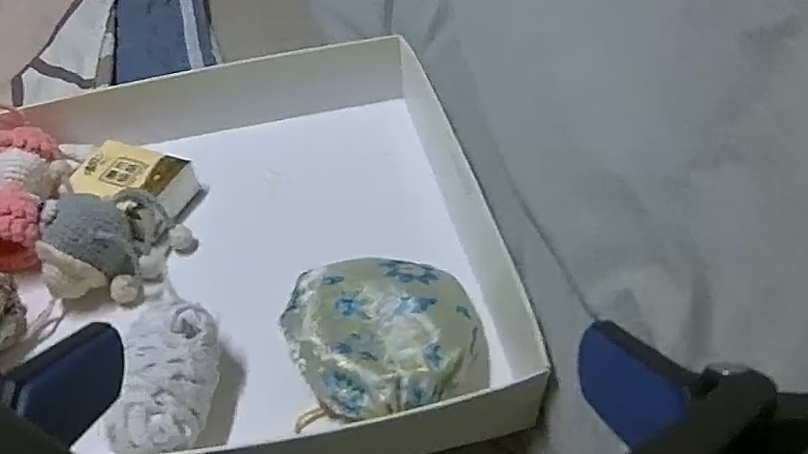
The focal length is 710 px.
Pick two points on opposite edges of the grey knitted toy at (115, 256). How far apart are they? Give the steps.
Actual span ≈ 5.6 cm
Edge pixels: (115, 197), (115, 299)
Span in the image = 299 - 197 = 102 px
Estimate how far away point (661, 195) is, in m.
0.253
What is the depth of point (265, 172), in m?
0.444
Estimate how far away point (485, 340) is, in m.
0.333
